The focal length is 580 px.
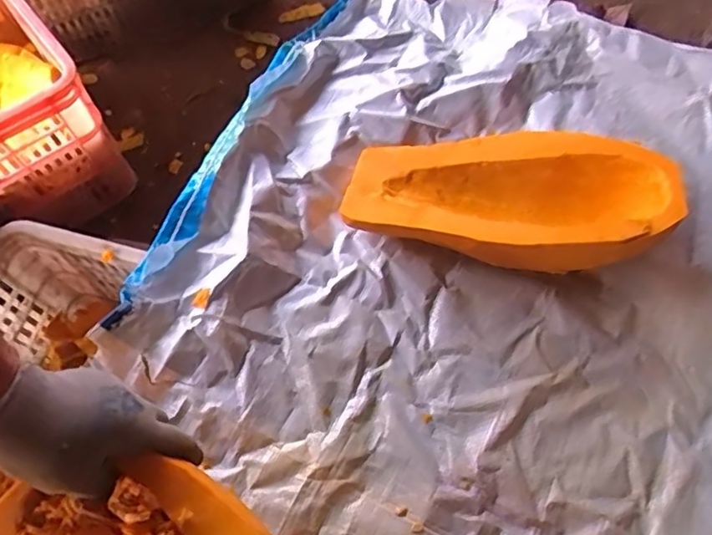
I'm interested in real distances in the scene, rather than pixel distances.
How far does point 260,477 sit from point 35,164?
2.014 ft

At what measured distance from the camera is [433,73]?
2.146 feet

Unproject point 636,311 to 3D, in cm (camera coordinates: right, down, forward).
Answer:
(26.6, 4.2, 55.5)

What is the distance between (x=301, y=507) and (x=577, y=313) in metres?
0.311

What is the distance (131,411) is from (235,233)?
0.221m

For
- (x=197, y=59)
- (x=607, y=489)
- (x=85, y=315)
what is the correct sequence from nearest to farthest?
(x=607, y=489), (x=85, y=315), (x=197, y=59)

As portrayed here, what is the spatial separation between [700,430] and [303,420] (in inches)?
13.72

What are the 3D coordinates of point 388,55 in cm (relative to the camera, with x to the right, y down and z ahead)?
(3.7, -24.3, 67.1)

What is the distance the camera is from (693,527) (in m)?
0.480

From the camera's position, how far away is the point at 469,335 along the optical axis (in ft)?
1.809

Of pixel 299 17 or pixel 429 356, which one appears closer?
pixel 429 356

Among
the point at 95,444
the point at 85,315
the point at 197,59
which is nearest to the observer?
the point at 95,444

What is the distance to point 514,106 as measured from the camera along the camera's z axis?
0.640 m

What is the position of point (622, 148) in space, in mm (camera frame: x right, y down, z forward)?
(255, -114, 559)

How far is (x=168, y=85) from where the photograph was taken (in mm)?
1113

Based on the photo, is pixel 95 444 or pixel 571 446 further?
pixel 571 446

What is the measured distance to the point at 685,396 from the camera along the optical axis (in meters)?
0.525

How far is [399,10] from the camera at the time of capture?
0.712 m

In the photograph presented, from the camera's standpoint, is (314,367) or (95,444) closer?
(95,444)

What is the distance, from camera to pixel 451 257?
0.593 metres

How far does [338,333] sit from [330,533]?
6.73 inches

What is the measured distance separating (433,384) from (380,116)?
28.4 cm

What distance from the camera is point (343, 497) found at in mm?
497
